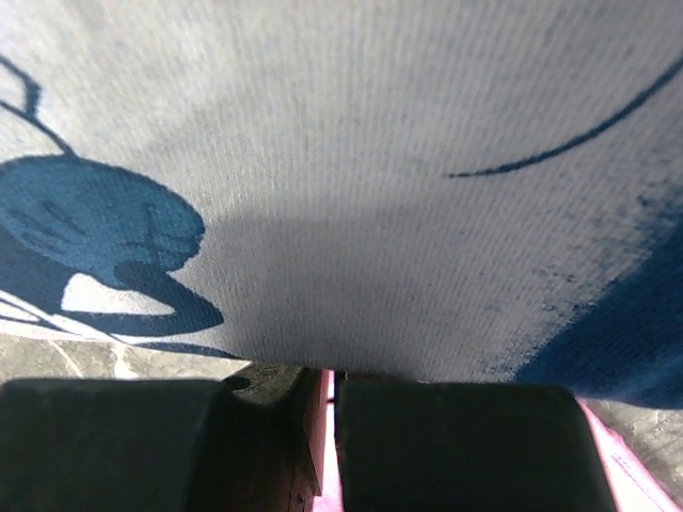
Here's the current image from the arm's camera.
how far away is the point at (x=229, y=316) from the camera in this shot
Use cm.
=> around 6.2 cm
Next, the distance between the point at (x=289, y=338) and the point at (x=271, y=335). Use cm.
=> around 0.3 cm
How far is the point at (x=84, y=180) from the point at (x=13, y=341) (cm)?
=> around 22.6 cm
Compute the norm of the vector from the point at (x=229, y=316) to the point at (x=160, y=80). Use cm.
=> around 3.6 cm
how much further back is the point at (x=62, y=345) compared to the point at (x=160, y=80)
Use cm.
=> around 17.3 cm
